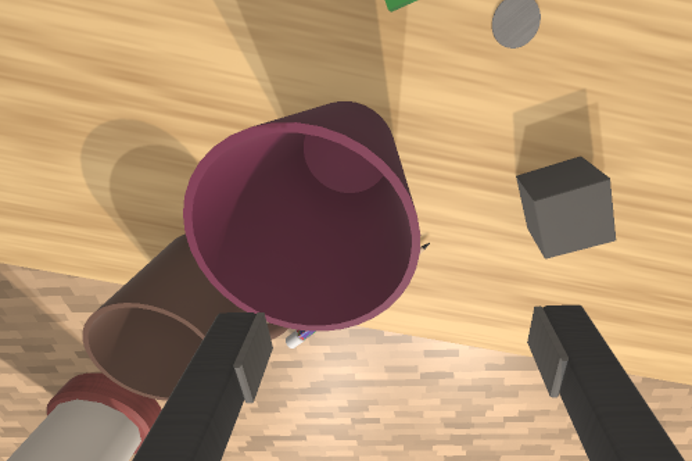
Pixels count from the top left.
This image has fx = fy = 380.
- Tell me the horizontal and vertical moves to align the end effector with the mug at 150,336. No need to be exact. Don't use digits.
- Left by one hundred sixty millimetres; down by one hundred nineteen millimetres.
- Operator question: how far should I jog the arm left/right and up/down to center on the coin at 516,21? No need to be exact. Don't use digits.
- Right by sixty-one millimetres; up by sixty-two millimetres.
- the move, not forward, that aims the claw at the spot at 563,75? No need to be exact. Don't use digits.
- Right by ninety millimetres; up by thirty-seven millimetres.
- Give the two-axis move, ignoring depth, that centers the gripper on the spot at 129,61. No need to be exact. Don't use digits.
- Left by one hundred forty-six millimetres; up by forty-three millimetres.
